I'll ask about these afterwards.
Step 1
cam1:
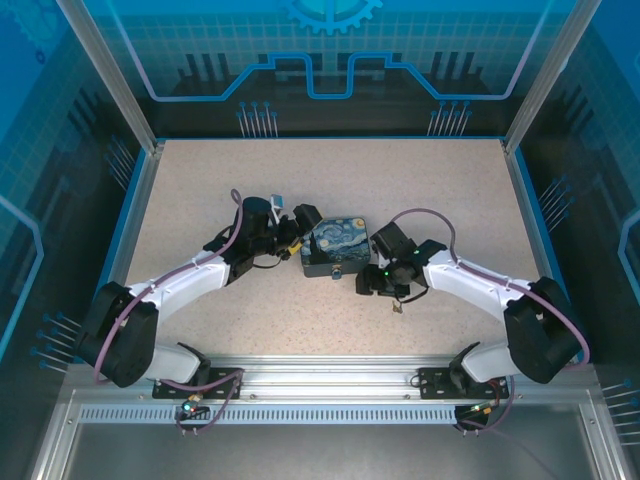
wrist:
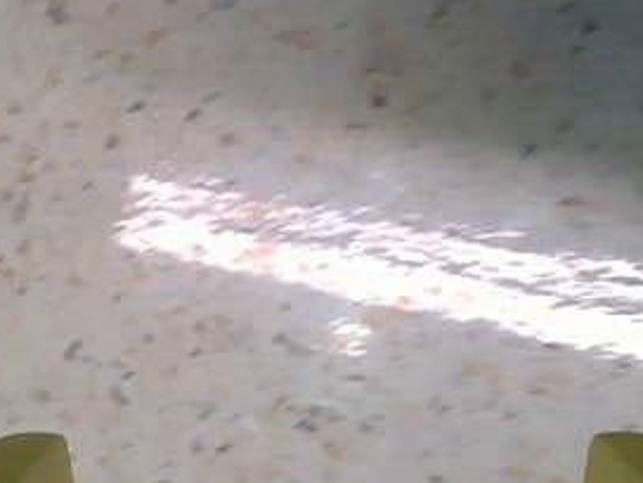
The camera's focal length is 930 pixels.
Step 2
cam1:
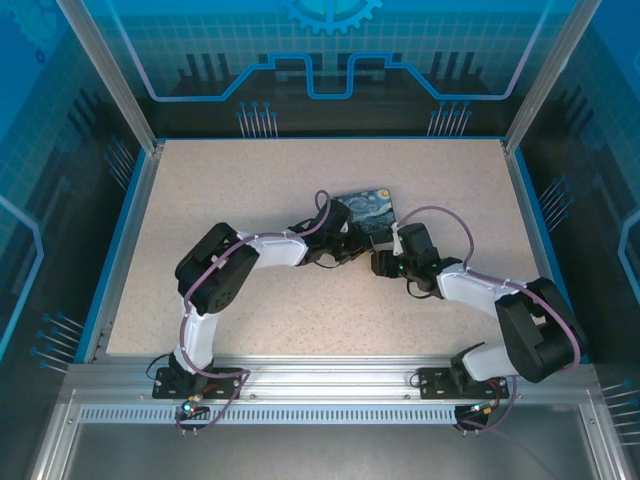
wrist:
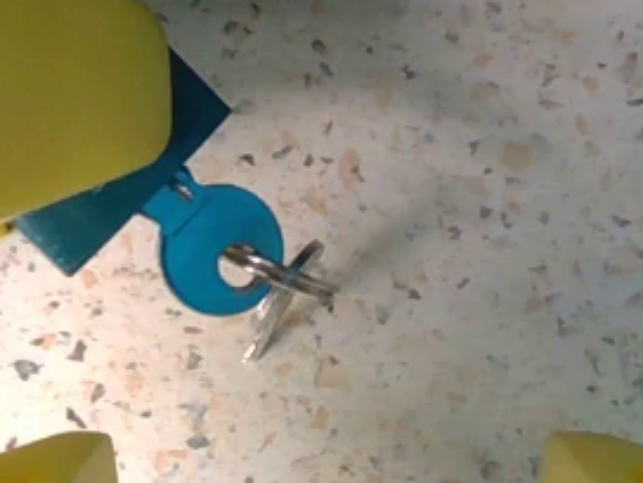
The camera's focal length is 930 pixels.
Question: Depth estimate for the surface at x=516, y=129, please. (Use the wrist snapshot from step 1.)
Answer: Roughly 12.6 cm.

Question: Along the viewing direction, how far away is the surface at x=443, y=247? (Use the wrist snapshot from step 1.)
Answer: Roughly 13.7 cm.

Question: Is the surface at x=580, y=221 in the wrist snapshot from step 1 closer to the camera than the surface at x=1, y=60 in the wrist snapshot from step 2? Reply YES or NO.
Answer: NO.

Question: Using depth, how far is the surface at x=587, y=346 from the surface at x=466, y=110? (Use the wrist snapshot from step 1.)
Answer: Roughly 3.8 cm.

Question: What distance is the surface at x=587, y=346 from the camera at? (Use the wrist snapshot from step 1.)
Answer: Roughly 13.5 cm.

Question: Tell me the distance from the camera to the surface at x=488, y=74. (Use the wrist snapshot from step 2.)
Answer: Roughly 13.2 cm.

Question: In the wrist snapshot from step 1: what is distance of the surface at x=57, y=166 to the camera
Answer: Roughly 15.5 cm.

